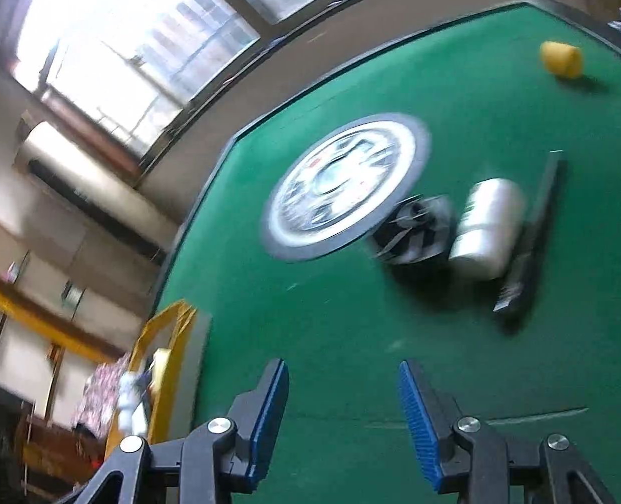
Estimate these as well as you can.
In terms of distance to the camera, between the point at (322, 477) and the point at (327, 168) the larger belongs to the point at (327, 168).
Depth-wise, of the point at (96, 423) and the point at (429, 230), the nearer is the point at (429, 230).
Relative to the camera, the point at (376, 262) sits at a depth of 0.239 metres.
